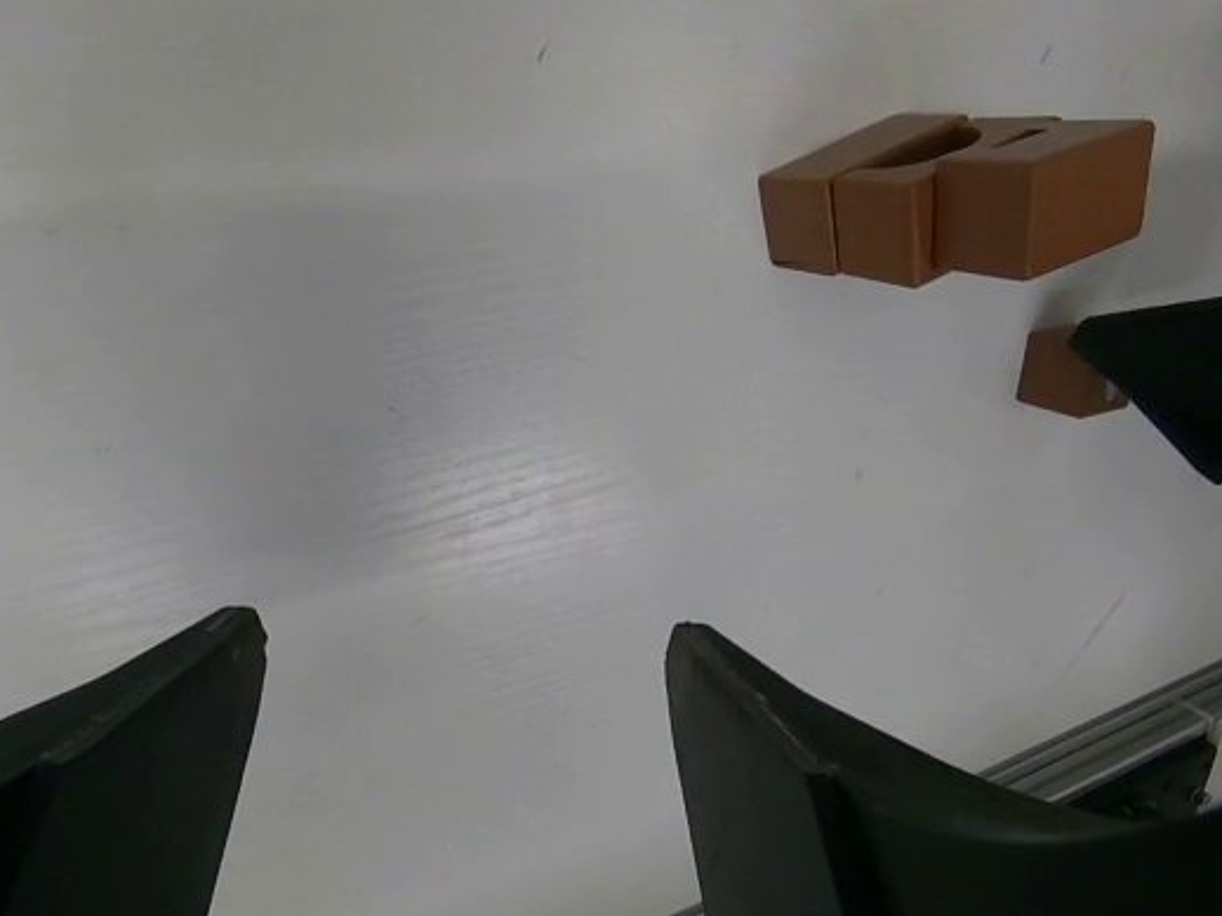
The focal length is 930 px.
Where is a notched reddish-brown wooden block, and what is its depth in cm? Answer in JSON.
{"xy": [1027, 206], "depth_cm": 22.7}
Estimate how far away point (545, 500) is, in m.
0.303
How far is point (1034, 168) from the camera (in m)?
0.223
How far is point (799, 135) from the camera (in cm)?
29.5
